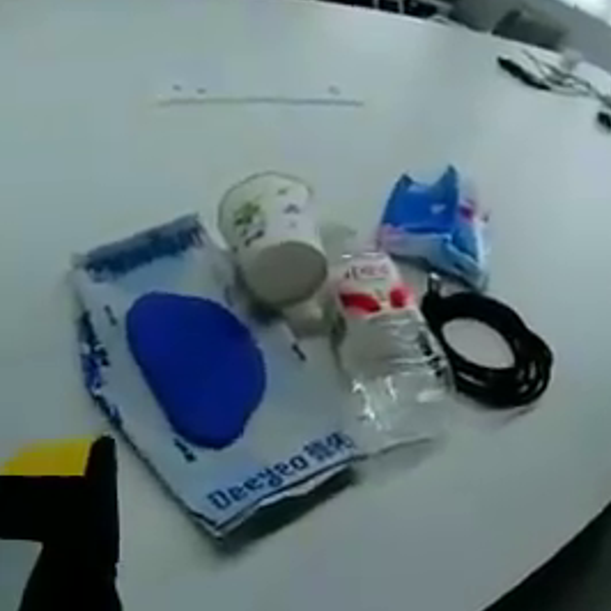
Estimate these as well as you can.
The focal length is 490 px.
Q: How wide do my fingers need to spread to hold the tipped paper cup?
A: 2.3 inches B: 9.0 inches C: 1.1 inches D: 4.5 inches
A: A
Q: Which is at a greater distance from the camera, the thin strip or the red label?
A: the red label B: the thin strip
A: B
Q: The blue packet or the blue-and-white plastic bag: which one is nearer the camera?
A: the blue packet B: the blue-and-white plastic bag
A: B
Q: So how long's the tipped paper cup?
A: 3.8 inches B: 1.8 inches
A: A
